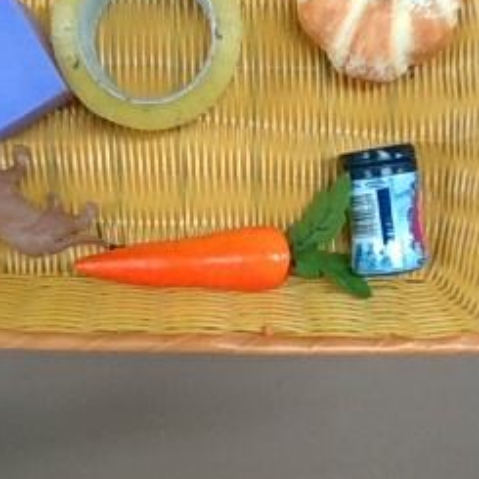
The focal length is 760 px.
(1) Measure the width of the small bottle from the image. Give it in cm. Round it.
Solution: 4
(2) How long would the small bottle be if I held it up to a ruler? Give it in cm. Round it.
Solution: 8
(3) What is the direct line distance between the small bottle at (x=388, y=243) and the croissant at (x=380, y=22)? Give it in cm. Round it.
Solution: 13
